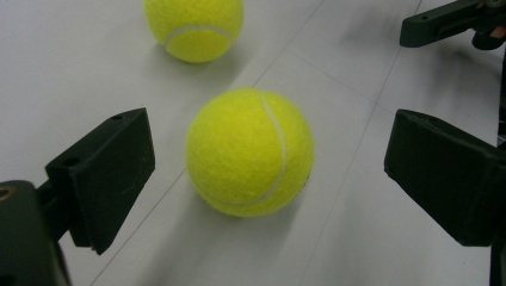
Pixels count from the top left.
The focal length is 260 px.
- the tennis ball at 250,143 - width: 60mm
